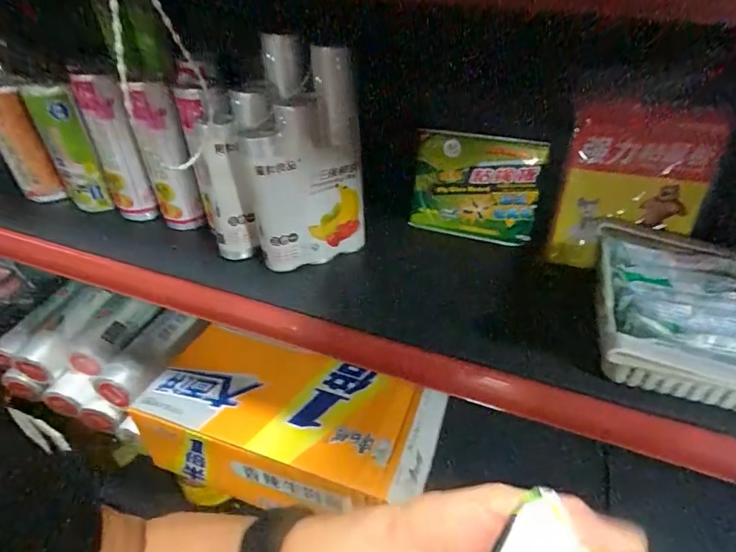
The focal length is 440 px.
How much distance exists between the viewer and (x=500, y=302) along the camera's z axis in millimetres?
611

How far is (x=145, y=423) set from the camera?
0.69m

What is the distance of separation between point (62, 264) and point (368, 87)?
0.47 metres

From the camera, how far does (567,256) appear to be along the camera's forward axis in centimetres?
55.2

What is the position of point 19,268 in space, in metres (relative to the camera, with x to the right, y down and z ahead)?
(-0.823, -0.018, 1.066)

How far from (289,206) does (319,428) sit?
337 mm

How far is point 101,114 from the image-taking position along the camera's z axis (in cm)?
57.5

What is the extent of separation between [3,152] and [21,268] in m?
0.52

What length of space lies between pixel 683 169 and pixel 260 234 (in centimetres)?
49.5

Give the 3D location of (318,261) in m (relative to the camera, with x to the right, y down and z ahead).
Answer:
(-0.066, -0.020, 0.588)

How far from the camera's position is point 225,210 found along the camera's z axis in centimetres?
55.1

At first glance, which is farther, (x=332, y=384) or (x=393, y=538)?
(x=332, y=384)

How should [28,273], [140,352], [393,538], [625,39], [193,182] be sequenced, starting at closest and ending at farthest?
[393,538] → [625,39] → [193,182] → [140,352] → [28,273]

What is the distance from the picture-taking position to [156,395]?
70.2 centimetres

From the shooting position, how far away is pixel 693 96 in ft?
1.45

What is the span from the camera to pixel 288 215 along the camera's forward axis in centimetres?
53.6

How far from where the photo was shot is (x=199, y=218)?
25.72 inches

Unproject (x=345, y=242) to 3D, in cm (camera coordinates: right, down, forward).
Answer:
(-2.9, -4.5, 57.4)

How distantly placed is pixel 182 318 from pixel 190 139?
0.42m

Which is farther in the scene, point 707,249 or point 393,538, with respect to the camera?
point 707,249

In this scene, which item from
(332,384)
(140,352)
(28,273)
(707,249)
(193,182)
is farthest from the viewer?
(28,273)

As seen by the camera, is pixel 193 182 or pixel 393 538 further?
pixel 193 182

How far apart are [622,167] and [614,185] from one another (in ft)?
0.07
